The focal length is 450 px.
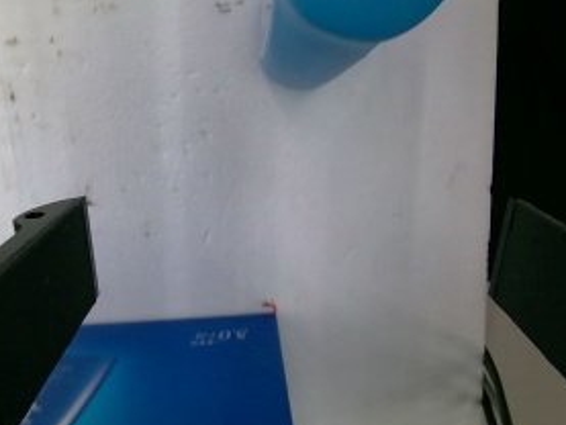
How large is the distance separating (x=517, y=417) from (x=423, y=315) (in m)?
1.033

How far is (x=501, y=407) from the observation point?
0.317 meters

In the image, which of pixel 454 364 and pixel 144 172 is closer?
pixel 144 172

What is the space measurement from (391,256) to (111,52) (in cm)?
21.7

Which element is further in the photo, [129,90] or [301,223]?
[301,223]

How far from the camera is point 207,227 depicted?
0.930ft

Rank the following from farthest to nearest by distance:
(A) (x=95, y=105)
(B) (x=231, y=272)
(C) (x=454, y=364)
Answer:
(C) (x=454, y=364) > (B) (x=231, y=272) > (A) (x=95, y=105)

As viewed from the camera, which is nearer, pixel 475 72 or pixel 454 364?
pixel 475 72

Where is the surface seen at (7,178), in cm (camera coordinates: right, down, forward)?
(-17.3, -2.1, 26.6)

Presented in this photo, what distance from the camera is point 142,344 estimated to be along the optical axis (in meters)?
0.259

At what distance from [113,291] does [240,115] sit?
5.56 inches

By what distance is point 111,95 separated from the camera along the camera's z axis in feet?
0.859

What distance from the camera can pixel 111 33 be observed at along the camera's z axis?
25.5 cm

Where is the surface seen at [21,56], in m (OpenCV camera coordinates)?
(-0.156, -0.093, 0.252)

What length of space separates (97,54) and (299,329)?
21.8 centimetres

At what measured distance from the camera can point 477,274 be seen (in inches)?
12.06

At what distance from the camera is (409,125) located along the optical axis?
0.925 feet

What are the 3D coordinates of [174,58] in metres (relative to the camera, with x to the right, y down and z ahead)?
(-0.065, -0.092, 0.261)

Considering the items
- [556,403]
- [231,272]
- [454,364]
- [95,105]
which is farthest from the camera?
[556,403]

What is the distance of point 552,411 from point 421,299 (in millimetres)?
1080

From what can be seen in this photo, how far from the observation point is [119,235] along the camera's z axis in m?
0.279

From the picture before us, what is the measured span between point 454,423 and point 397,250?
0.462 ft

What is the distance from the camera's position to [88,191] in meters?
0.272
